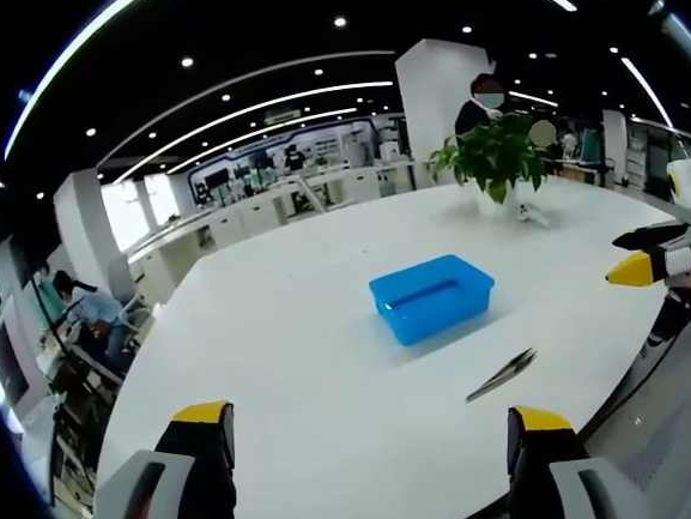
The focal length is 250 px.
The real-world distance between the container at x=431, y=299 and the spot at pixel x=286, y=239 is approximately 668 mm.
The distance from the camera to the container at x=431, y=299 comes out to 411 mm.
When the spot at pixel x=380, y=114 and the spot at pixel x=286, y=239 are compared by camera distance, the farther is the spot at pixel x=380, y=114.
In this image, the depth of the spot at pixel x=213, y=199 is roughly 4829 mm.
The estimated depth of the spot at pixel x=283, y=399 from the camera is 297 mm.
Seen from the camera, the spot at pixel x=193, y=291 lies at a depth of 734 mm.
